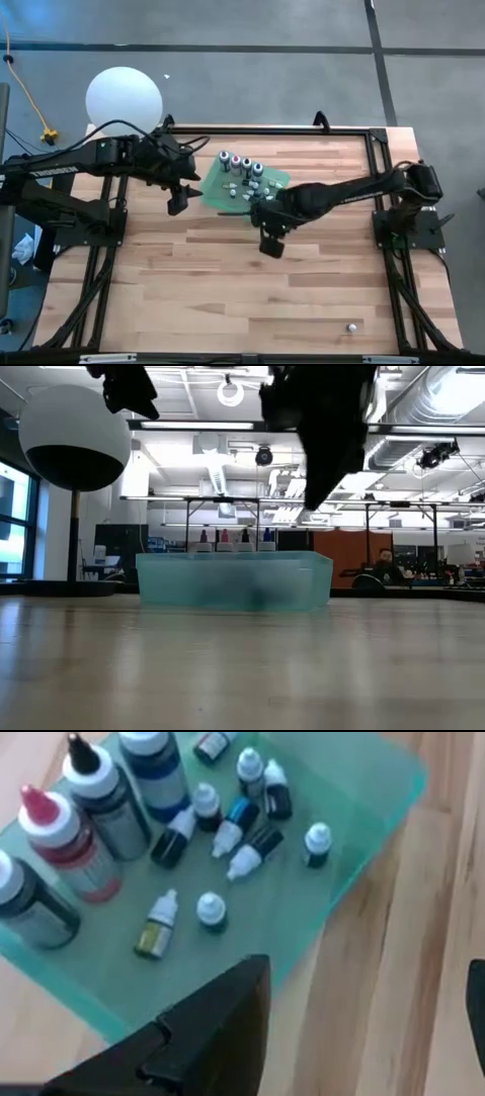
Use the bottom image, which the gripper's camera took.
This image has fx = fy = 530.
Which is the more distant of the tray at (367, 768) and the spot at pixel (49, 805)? The tray at (367, 768).
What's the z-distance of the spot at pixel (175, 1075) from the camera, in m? 0.063 metres.
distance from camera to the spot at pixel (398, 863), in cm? 38.5 centimetres.
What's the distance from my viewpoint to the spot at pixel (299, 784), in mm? 412 millimetres.
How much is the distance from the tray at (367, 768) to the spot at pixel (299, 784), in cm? 5.7 centimetres.
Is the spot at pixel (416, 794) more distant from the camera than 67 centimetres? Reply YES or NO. NO.
